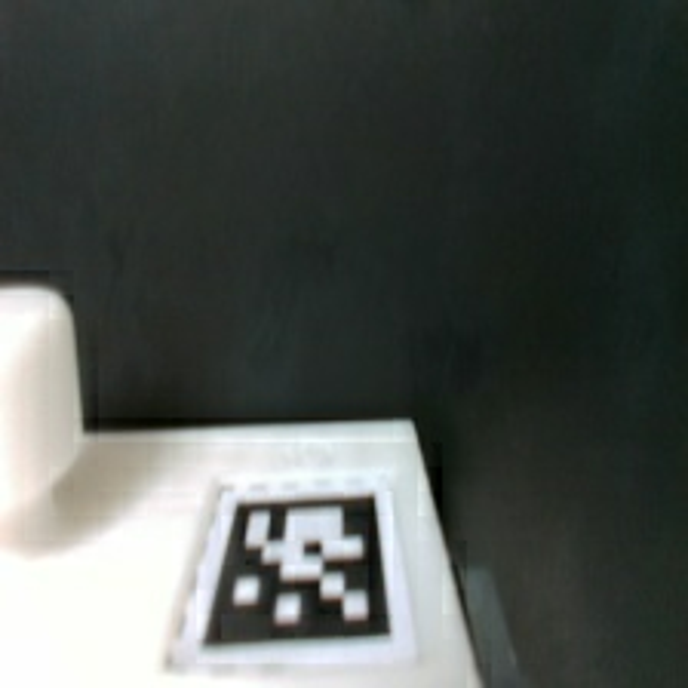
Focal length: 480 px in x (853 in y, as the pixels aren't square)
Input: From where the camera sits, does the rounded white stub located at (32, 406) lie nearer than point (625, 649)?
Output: yes
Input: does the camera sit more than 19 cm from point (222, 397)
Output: no
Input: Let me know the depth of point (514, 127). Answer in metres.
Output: 0.080
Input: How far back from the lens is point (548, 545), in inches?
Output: 3.6
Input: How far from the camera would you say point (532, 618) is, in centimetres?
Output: 9.5
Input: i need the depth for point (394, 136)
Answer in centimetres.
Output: 8.0
